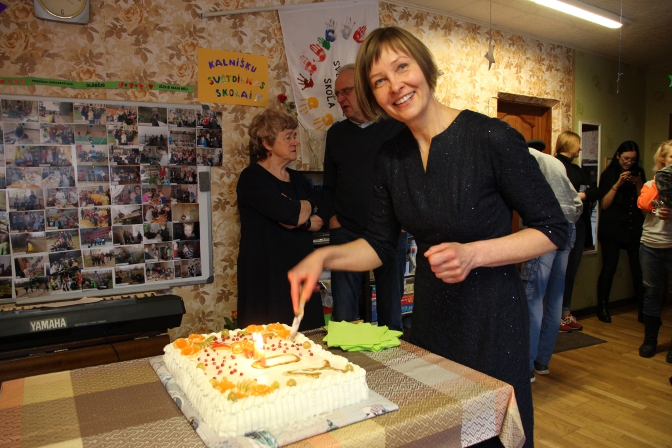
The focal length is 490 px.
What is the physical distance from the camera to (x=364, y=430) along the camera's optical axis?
86 centimetres

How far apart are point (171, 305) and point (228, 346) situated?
79cm

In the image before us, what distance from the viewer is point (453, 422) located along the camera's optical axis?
0.95 metres

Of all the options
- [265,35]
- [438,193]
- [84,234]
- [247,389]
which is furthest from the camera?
[265,35]

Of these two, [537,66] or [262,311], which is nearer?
[262,311]

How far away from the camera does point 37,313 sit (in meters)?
1.68

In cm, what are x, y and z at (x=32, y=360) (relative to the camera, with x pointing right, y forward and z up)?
(-102, 167, -46)

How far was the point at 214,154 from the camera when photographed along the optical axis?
8.97ft

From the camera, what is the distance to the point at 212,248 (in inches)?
109

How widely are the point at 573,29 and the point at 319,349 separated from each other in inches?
160

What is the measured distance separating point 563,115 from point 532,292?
2.42m

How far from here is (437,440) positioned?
926 mm

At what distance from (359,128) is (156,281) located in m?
1.33

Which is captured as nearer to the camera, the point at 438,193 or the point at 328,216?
the point at 438,193

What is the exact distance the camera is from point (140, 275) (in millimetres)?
2572

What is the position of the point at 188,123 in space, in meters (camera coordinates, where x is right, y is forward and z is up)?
(-0.79, 2.65, 0.54)

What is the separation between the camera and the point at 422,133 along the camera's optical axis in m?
1.25

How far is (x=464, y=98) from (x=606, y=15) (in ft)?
3.75

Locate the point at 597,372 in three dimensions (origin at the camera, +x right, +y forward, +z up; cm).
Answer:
(172, 325, -97)

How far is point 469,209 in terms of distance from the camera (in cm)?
116

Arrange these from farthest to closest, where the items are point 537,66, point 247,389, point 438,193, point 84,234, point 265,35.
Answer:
point 537,66
point 265,35
point 84,234
point 438,193
point 247,389

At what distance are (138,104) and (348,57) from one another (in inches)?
53.4

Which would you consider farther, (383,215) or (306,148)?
(306,148)
